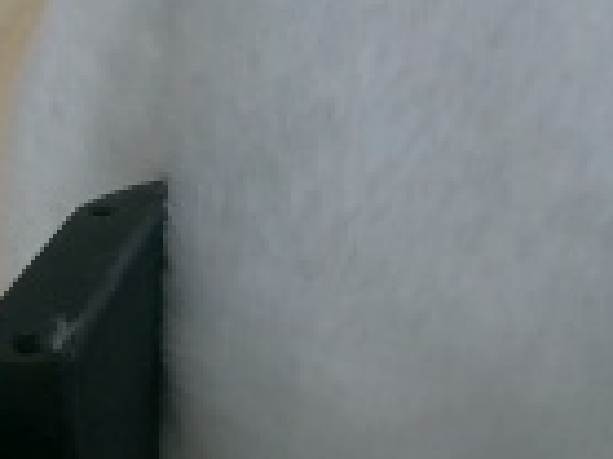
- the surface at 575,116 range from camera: 8 centimeters
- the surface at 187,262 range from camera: 9 centimeters
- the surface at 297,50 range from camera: 9 centimeters
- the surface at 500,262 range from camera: 8 centimeters
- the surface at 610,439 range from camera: 8 centimeters
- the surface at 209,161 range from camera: 9 centimeters
